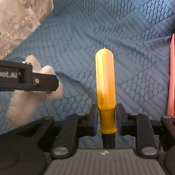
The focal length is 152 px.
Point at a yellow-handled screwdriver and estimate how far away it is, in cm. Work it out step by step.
Location: (104, 84)
Endpoints: (96, 99), (116, 98)
Size in the image = sqrt((116 - 96)^2 + (99 - 98)^2) = 20 px
True size ≈ 1.7 cm
Depth = focal length * true size / size in the image = 152 * 1.7 / 20 = 12.9 cm
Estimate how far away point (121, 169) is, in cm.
4.8
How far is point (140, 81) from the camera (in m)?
0.25
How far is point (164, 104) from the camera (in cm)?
22.6
